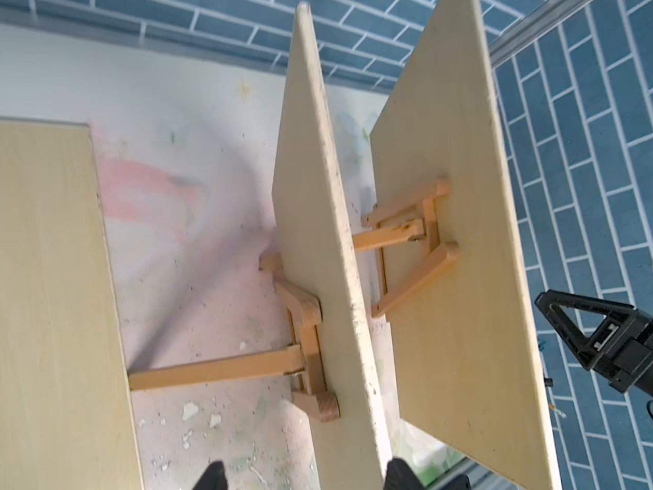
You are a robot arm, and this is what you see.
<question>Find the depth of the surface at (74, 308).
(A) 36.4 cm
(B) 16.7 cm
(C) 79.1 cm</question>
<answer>(A)</answer>
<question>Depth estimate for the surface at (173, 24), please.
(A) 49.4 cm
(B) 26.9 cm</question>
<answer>(A)</answer>
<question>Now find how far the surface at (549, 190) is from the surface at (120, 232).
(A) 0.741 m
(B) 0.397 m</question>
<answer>(A)</answer>
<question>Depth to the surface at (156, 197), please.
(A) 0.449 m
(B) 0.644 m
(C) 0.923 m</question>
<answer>(A)</answer>
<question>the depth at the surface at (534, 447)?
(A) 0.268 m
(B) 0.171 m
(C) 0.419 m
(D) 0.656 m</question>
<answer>(A)</answer>
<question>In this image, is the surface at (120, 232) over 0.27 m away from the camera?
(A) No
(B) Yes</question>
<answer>(B)</answer>
